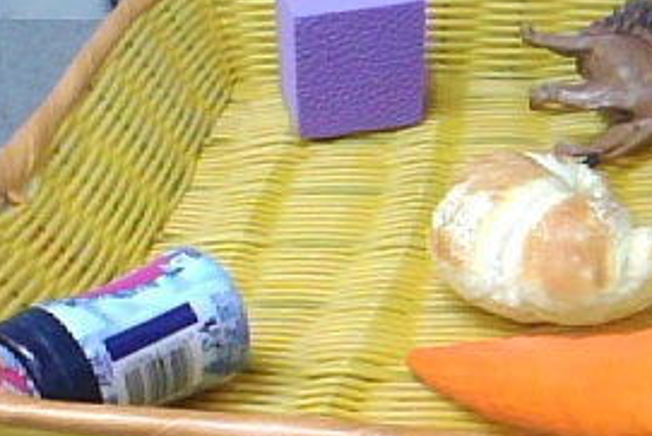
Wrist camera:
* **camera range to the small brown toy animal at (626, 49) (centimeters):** 53
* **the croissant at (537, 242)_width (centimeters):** 8
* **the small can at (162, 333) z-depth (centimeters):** 37
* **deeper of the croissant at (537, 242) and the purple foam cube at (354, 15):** purple foam cube
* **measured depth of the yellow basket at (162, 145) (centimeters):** 54
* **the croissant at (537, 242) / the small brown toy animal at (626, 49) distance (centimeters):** 17
